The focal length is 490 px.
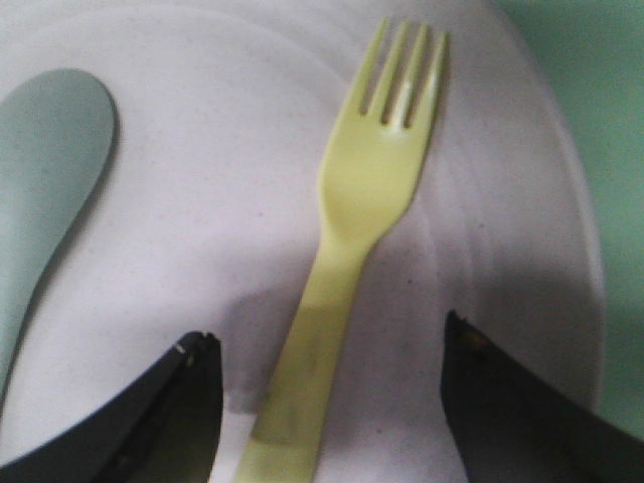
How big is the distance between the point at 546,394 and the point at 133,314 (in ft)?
0.358

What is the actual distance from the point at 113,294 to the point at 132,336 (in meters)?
0.013

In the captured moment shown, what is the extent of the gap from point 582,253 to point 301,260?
0.228 ft

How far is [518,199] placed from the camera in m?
0.120

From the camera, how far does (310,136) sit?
0.138 metres

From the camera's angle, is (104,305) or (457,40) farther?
(104,305)

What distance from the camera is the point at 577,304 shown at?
0.367ft

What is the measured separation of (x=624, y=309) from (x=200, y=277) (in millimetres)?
116

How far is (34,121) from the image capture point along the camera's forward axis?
5.16 inches

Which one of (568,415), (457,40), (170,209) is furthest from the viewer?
(170,209)

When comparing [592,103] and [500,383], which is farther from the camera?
[592,103]

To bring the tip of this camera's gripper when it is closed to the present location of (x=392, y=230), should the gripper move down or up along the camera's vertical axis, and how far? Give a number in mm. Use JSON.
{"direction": "up", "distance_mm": 32}

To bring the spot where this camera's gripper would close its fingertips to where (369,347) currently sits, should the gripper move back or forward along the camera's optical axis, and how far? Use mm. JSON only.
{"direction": "forward", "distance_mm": 23}

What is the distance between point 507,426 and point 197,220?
9.5 centimetres

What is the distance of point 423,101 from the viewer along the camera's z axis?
5.09 inches

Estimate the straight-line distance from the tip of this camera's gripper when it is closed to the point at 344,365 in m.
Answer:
0.025

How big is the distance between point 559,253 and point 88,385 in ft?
0.430

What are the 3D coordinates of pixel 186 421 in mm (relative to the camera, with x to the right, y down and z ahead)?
(-25, 36, 93)

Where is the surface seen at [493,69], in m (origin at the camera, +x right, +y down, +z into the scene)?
(0.041, -0.038, 0.118)

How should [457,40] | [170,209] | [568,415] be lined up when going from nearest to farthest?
[568,415]
[457,40]
[170,209]

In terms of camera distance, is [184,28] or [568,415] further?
[184,28]

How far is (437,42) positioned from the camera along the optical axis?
0.124 metres

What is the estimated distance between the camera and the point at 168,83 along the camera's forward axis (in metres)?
0.140

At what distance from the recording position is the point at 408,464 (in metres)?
0.138

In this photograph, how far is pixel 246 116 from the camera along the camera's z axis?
0.458ft

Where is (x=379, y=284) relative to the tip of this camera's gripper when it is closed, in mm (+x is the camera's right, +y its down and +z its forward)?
(14, -17, 23)

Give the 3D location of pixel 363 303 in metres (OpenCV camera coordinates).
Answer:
(0.013, 0.021, 0.140)
